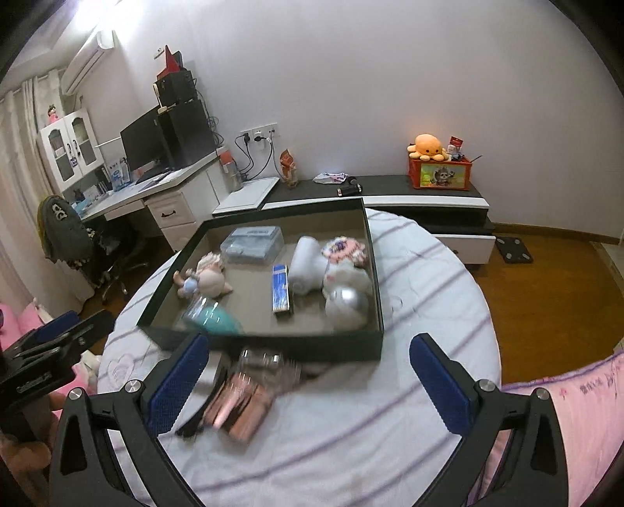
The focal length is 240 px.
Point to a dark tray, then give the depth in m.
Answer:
(273, 343), 0.202 m

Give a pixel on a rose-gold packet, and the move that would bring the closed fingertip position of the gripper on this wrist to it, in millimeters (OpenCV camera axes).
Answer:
[241, 405], offset (-55, 76, 39)

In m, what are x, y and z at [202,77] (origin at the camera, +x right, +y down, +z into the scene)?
(-0.643, -1.168, 1.031)

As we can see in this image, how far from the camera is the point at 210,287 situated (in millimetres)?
303

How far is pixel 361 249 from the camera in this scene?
1.002 feet

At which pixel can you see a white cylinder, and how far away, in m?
(306, 263), 0.270 m

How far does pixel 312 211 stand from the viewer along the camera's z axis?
370 millimetres

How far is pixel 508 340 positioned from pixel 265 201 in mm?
1431

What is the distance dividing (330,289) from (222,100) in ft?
4.825

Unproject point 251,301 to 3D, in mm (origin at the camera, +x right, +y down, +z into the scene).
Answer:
(-73, 44, 307)

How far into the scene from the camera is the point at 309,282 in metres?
0.271

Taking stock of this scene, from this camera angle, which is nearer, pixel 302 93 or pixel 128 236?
pixel 302 93

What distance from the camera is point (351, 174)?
1.348 meters

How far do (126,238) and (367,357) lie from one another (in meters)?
2.062

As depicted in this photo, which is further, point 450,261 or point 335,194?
point 335,194

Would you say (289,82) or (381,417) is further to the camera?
(289,82)

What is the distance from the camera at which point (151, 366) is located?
9.73 inches

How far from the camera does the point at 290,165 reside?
1.296 m

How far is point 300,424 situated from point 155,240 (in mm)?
2561

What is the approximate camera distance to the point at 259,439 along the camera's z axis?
172 mm
